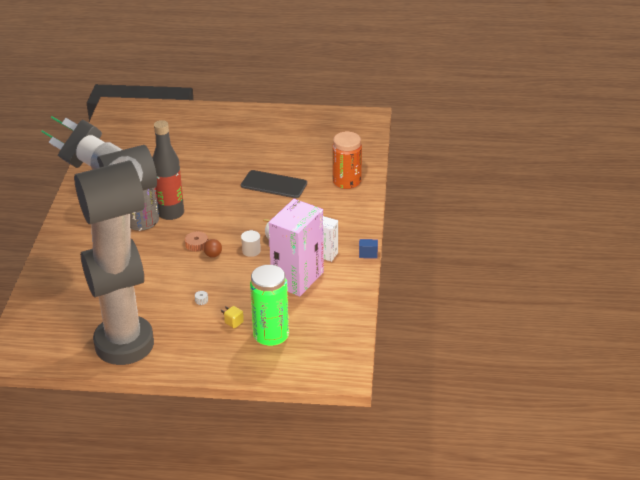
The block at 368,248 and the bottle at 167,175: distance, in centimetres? 46 cm
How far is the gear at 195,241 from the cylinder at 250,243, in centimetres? 13 cm
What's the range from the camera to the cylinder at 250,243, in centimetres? 240 cm
